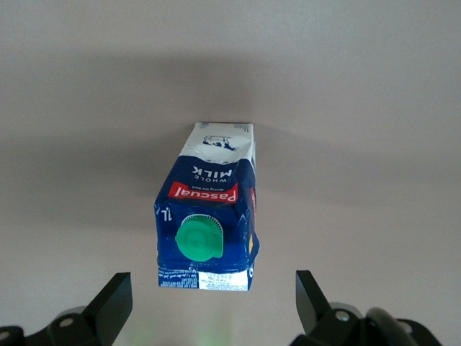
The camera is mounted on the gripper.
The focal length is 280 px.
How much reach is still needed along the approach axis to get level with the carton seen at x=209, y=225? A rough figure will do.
Approximately 29 mm.
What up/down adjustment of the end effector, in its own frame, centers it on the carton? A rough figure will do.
Up 21 mm.
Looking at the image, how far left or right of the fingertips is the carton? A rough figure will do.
Left 5 mm.
